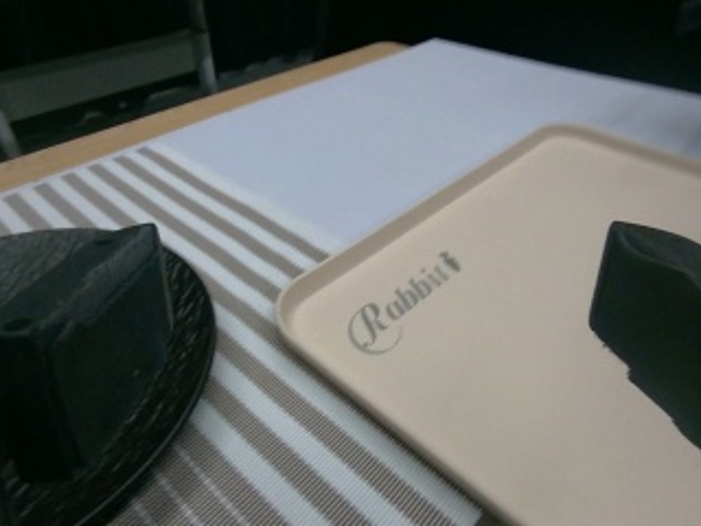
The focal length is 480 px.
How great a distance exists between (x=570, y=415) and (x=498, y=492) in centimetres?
5.7

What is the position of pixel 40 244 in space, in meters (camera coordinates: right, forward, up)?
(-0.188, 0.283, 0.011)

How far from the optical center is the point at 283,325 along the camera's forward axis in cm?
25.1

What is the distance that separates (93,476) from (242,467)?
58 mm

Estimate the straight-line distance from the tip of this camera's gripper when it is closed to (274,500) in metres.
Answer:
0.128

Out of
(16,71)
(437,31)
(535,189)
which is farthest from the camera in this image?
(16,71)

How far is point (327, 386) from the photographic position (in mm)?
238

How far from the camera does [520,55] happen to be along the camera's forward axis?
2.492 feet

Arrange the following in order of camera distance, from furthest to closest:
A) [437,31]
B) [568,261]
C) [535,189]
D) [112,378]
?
1. [437,31]
2. [535,189]
3. [568,261]
4. [112,378]

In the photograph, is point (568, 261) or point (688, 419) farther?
point (568, 261)

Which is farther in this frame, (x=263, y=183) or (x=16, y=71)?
(x=16, y=71)

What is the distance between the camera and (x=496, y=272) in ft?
0.997

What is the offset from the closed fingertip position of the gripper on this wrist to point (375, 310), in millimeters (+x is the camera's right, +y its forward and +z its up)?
(5, 162, -21)

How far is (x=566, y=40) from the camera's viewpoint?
27.50 inches

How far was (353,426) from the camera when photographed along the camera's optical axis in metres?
0.221

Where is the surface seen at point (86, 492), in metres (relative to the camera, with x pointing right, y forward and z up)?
(-0.099, 0.176, -0.086)

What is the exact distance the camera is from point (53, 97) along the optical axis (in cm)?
149.4

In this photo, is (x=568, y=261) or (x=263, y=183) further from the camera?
(x=263, y=183)

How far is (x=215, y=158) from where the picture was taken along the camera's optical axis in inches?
16.45

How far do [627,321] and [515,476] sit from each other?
141 millimetres

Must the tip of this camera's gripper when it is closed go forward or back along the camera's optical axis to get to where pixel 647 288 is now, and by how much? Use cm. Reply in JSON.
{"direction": "back", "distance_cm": 3.3}

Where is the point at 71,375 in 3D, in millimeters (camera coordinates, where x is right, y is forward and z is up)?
(-34, 58, -14)

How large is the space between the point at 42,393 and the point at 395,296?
23.7 cm

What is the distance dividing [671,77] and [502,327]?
55.1 cm

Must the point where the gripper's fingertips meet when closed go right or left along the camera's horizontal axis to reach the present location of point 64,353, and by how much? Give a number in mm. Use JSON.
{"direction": "left", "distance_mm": 44}

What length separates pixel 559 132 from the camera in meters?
0.464

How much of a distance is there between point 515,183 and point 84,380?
386 millimetres
